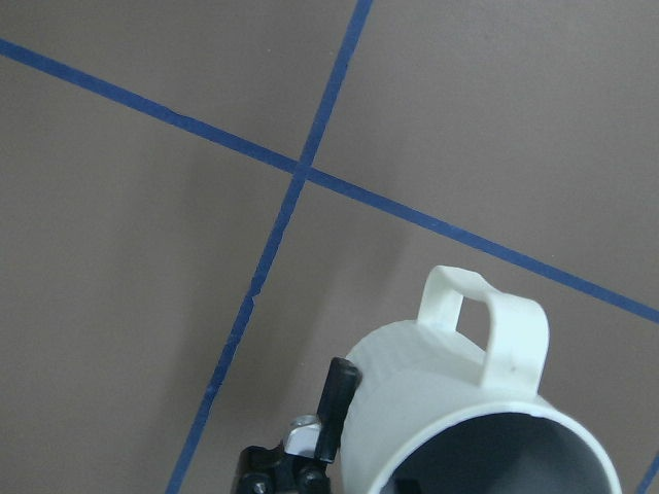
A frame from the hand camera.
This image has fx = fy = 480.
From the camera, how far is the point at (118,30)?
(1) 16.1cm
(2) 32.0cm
2
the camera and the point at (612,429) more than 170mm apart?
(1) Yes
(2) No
1
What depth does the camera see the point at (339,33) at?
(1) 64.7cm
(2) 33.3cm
2
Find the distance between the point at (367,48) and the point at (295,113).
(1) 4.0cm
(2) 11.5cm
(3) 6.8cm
3
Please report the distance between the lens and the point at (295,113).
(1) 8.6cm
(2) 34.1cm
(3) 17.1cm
2
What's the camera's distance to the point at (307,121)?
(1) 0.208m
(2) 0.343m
2
